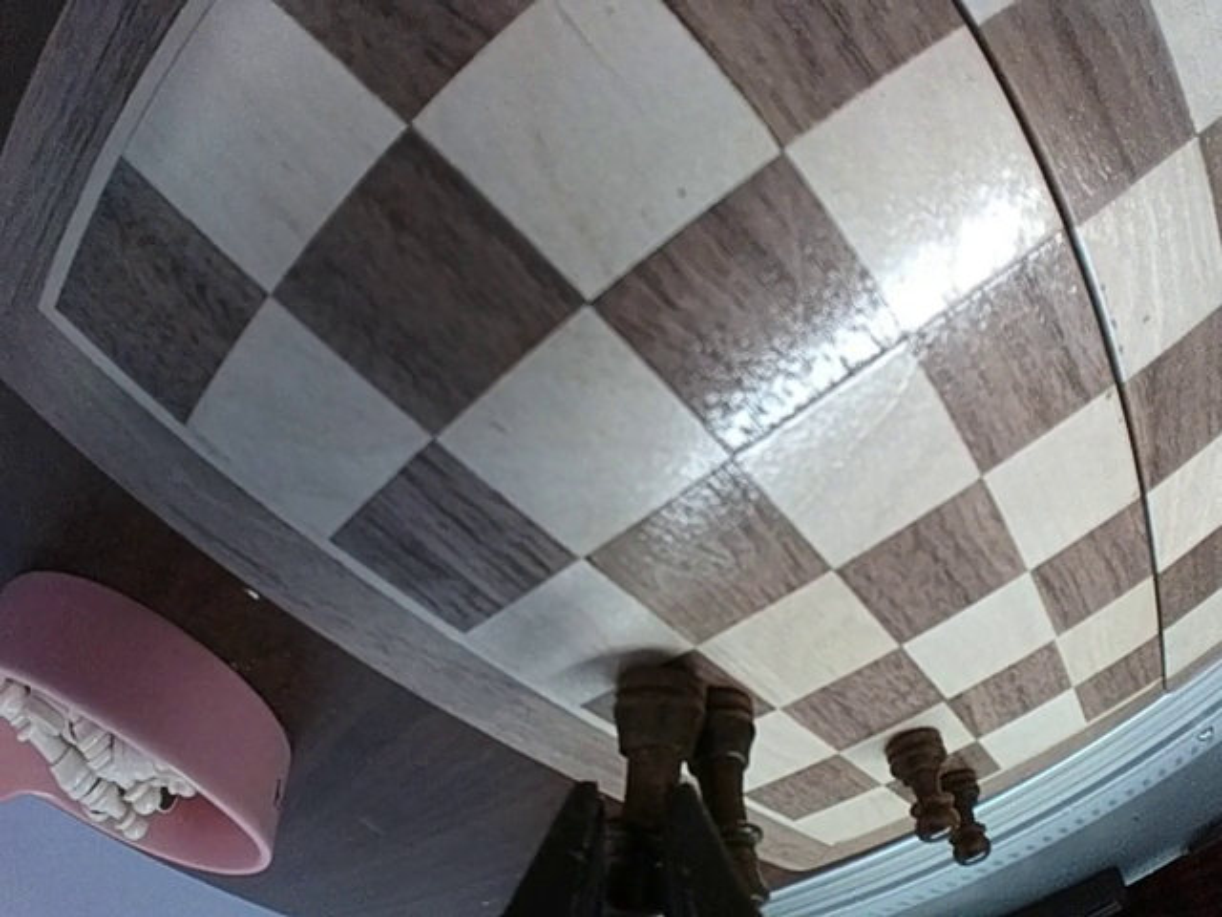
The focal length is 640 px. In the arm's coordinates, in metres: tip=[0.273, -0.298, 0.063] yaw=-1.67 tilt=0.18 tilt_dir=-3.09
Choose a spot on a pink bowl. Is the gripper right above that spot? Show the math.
Pink bowl: at (79, 640)
Where the gripper would land: (634, 811)
Gap right in the picture ~ -0.148 m
Gap up in the picture ~ -0.010 m (measured parallel to the ground, though from here the point appears above the landing spot)
Picture right, in the arm's axes = (cos(yaw), sin(yaw)) = (cos(-1.67), sin(-1.67)) = (-0.099, -0.995)
Picture up, in the arm's axes = (-sin(yaw), cos(yaw)) = (0.995, -0.099)
Move = gap right * picture right + gap up * picture up = -0.148 * (-0.099, -0.995) + (-0.010) * (0.995, -0.099) = (0.005, 0.148) m
Goal = tip + move = (0.273, -0.298) + (0.005, 0.148) = (0.278, -0.150) m
Distance to move = sqrt(0.005**2 + 0.148**2) = 0.148 m
Lined up (within 0.02 m)? 0.148 >= 0.02, so no
